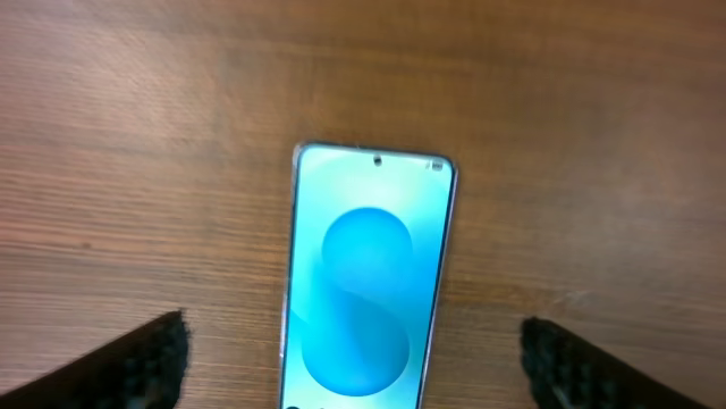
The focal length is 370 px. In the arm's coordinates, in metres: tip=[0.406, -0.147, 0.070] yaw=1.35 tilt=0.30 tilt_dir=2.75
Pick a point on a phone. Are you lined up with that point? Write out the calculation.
Phone: pixel (374, 193)
Spot straight below the gripper: (353, 255)
Offset right in the picture ~ 0.009 m
Offset up in the picture ~ 0.028 m
Picture right, in the arm's axes = (cos(yaw), sin(yaw)) = (cos(1.35), sin(1.35)) = (0.219, 0.976)
Picture up, in the arm's axes = (-sin(yaw), cos(yaw)) = (-0.976, 0.219)
Move = offset right * picture right + offset up * picture up = 0.009 * (0.219, 0.976) + 0.028 * (-0.976, 0.219) = (-0.025, 0.015) m
New position = tip + move = (0.406, -0.147) + (-0.025, 0.015) = (0.381, -0.132) m
Length of the move = sqrt((-0.025)**2 + 0.015**2) = 0.029 m
Lined up (within 0.02 m)? 0.029 >= 0.02, so no
